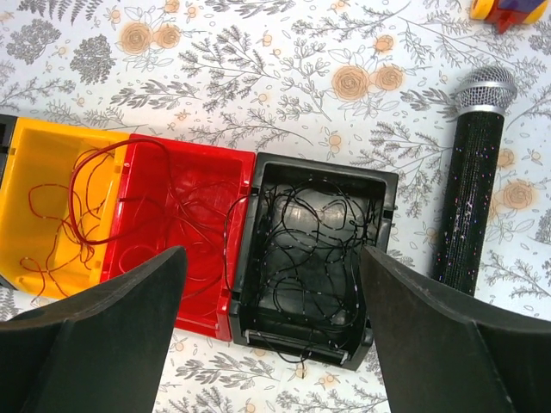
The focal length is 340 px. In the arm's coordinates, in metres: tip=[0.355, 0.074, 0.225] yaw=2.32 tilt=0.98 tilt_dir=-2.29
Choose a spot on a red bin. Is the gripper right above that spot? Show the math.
Red bin: at (138, 172)
Where the gripper would land: (303, 249)
Offset right in the image ≈ -0.148 m
Offset up in the image ≈ 0.070 m
Image right, in the arm's axes = (cos(yaw), sin(yaw)) = (cos(2.32), sin(2.32)) = (-0.681, 0.732)
Image up, in the arm's axes = (-sin(yaw), cos(yaw)) = (-0.732, -0.681)
Move = offset right × image right + offset up × image up = -0.148 × (-0.681, 0.732) + 0.070 × (-0.732, -0.681) = (0.050, -0.156) m
Target = tip + move = (0.355, 0.074) + (0.050, -0.156) = (0.405, -0.082) m
Distance to move = √(0.050² + (-0.156)²) = 0.164 m
Lined up (within 0.02 m)? 0.164 ≥ 0.02, so no
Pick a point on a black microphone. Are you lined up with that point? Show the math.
Black microphone: at (471, 185)
Where the gripper would land: (303, 249)
Offset right in the image ≈ 0.155 m
Offset up in the image ≈ 0.059 m
Image right, in the arm's axes = (cos(yaw), sin(yaw)) = (cos(2.32), sin(2.32)) = (-0.681, 0.732)
Image up, in the arm's axes = (-sin(yaw), cos(yaw)) = (-0.732, -0.681)
Move = offset right × image right + offset up × image up = 0.155 × (-0.681, 0.732) + 0.059 × (-0.732, -0.681) = (-0.149, 0.073) m
Target = tip + move = (0.355, 0.074) + (-0.149, 0.073) = (0.206, 0.147) m
Distance to move = √((-0.149)² + 0.073²) = 0.166 m
Lined up (within 0.02 m)? 0.166 ≥ 0.02, so no
